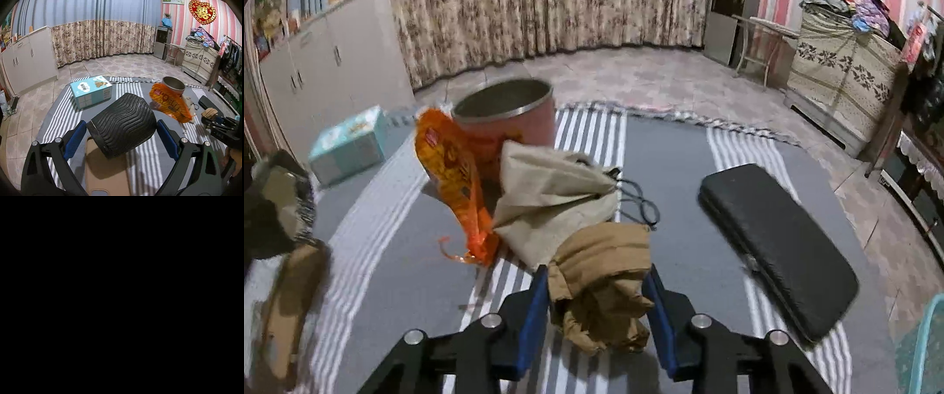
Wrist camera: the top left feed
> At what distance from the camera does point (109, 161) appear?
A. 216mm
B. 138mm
B
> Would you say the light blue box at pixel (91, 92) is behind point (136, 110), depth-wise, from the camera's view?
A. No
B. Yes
B
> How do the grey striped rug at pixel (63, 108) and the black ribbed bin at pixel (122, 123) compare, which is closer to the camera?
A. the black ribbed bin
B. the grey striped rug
A
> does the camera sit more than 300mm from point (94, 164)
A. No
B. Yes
A
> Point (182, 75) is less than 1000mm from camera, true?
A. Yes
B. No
B
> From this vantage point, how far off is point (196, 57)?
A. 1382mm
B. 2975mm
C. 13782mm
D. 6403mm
A
